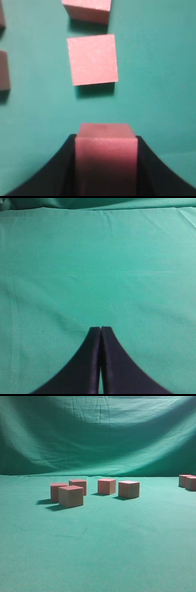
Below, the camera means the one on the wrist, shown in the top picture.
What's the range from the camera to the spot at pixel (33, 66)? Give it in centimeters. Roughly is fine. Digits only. 16
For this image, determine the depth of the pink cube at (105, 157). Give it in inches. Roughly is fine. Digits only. 4
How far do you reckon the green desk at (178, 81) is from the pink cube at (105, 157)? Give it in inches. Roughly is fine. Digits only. 4
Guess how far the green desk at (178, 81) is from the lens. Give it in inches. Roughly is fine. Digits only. 6
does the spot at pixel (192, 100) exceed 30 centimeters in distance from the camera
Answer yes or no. no
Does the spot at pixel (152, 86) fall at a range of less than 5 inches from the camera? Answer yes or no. no
